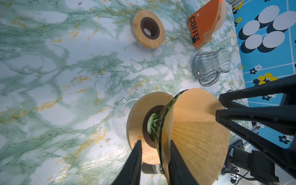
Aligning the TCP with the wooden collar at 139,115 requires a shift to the left.
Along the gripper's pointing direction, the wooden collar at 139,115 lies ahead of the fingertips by 5.2 cm.
